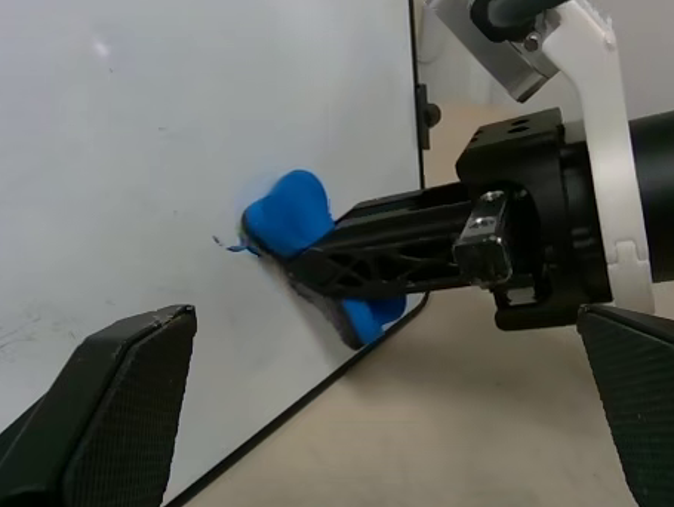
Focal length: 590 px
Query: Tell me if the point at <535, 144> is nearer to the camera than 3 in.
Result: no
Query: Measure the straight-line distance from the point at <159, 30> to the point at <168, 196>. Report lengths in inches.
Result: 1.8
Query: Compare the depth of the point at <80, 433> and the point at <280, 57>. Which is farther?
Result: point at <280, 57>
